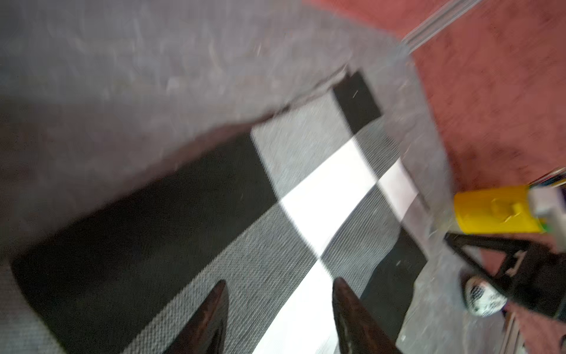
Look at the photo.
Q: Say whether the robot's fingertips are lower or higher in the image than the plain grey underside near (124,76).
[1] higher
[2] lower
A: [2]
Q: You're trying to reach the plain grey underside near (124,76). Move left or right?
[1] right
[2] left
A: [2]
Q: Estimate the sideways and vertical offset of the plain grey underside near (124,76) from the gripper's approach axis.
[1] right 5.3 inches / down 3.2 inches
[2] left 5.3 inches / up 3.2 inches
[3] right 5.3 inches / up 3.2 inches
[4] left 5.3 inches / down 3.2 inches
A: [2]
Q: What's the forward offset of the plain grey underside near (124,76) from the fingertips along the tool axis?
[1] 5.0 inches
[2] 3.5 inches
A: [1]
